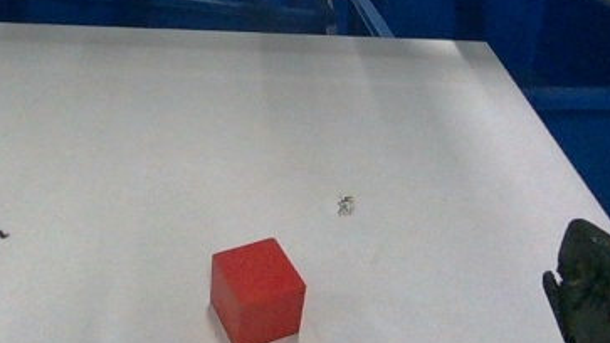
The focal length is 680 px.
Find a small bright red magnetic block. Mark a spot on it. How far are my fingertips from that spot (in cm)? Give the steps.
Where the fingertips would meet: at (272, 234), depth ≈ 10.1 cm
Small bright red magnetic block: at (259, 293), depth ≈ 31.4 cm
Ahead = object depth - fingertip depth = 31.4 - 10.1 = 21.3 cm
Right of the fingertips ≈ 1.3 cm
Down from the fingertips ≈ 7.6 cm
Total distance = sqrt(ahead^2 + right^2 + down^2) = sqrt(21.3^2 + 1.3^2 + 7.6^2) = 22.7 cm
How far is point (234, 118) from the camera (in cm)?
50.3
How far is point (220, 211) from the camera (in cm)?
41.3
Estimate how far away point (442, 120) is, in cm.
51.2
